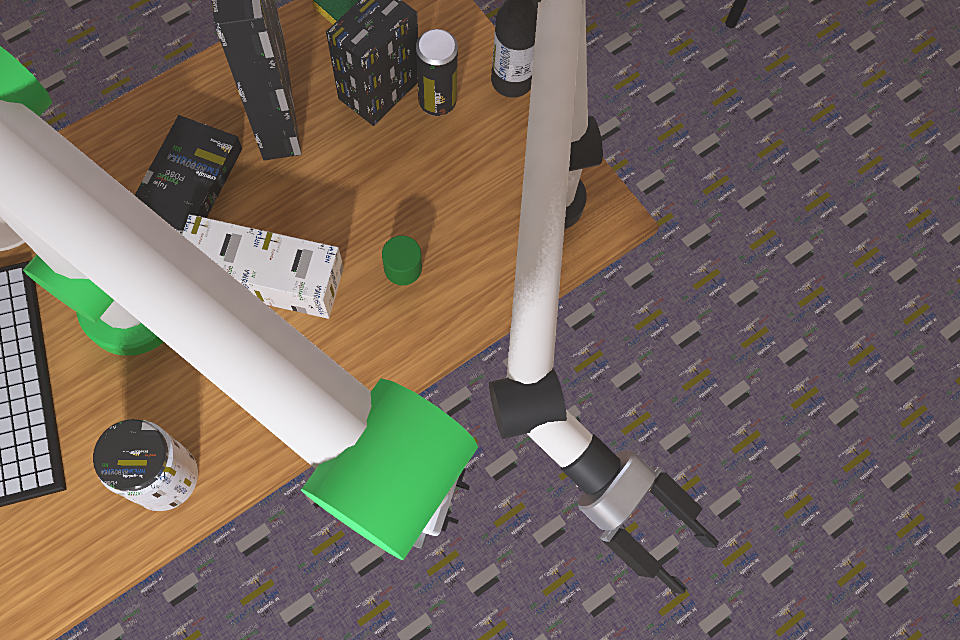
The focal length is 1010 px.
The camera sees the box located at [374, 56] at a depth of 4.1ft.
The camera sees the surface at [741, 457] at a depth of 7.0ft.
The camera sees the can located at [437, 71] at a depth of 4.2ft.
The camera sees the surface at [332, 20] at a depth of 4.6ft.
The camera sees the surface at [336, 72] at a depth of 4.3ft.
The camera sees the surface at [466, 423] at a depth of 7.0ft.
